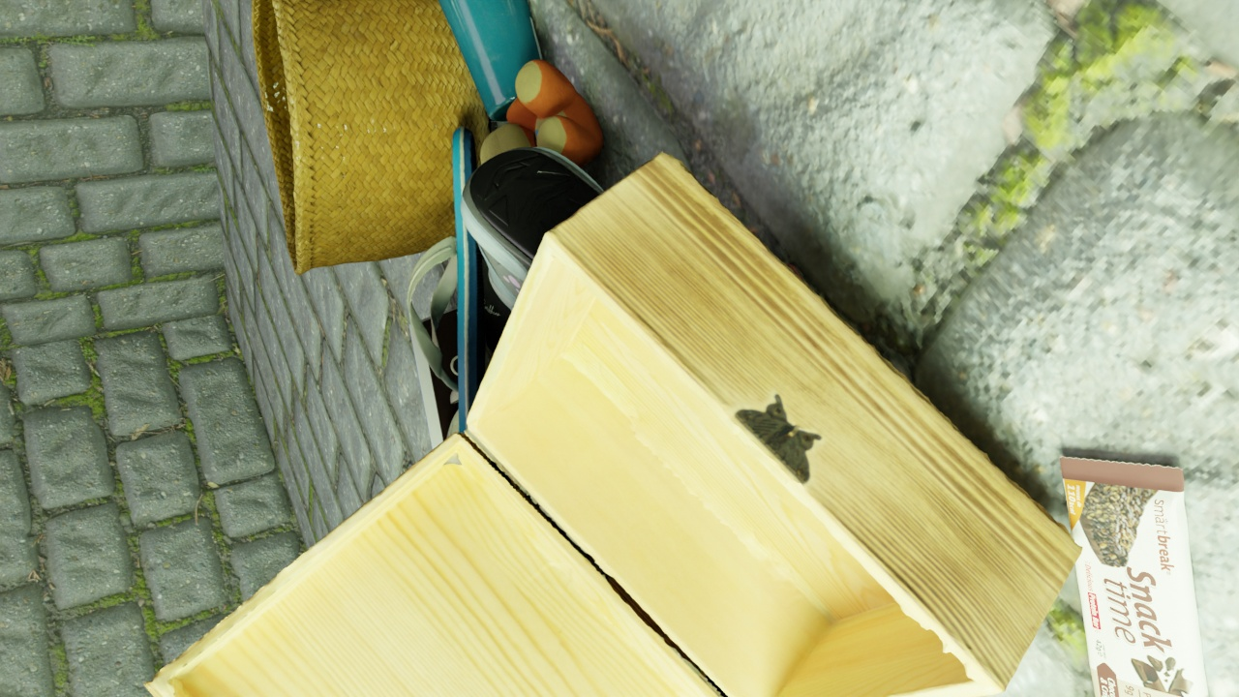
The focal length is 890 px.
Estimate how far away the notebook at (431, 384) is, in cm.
102.6
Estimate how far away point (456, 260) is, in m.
0.78
